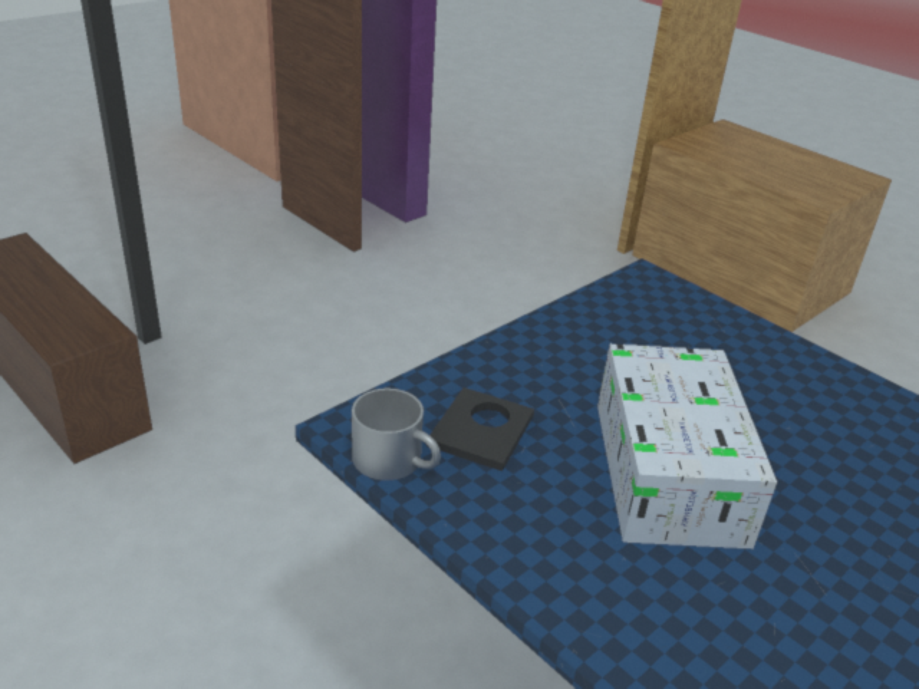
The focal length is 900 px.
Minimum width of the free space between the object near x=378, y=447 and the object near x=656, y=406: 22 centimetres
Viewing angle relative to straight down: 55 deg
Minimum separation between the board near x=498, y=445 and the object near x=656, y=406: 9 centimetres
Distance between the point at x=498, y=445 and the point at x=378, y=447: 16 centimetres
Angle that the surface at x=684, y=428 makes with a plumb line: 90 deg
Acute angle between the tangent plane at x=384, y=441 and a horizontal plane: 90 deg
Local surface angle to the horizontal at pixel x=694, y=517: 90 deg
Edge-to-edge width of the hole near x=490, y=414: 5 centimetres
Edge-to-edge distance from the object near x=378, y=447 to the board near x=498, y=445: 1 centimetre
